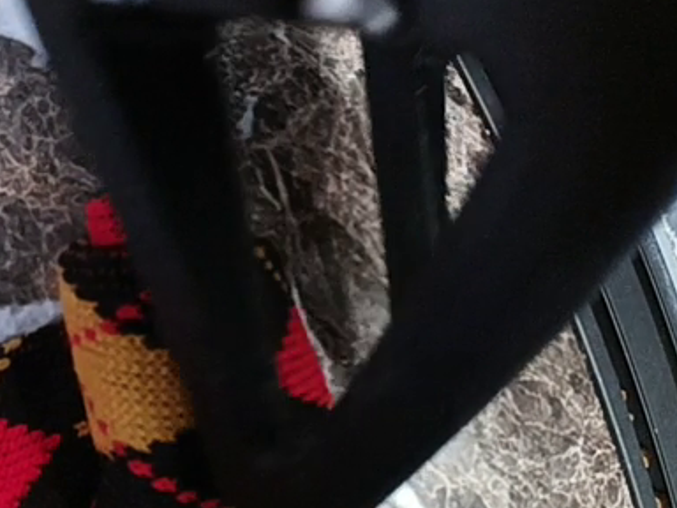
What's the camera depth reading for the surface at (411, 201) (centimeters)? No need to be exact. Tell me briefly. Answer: I'd estimate 11 centimetres.
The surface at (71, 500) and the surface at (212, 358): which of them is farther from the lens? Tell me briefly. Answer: The more distant is the surface at (71, 500).
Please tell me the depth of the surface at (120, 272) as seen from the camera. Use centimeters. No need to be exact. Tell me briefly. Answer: Approximately 8 centimetres.
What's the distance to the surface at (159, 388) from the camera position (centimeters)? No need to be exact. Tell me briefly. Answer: That's 7 centimetres.
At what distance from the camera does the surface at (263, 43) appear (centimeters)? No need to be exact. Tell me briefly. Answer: I'd estimate 14 centimetres.
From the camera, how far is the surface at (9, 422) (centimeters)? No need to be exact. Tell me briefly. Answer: The surface at (9, 422) sits about 9 centimetres away.
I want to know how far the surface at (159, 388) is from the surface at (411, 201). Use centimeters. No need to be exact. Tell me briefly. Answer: About 6 centimetres apart.
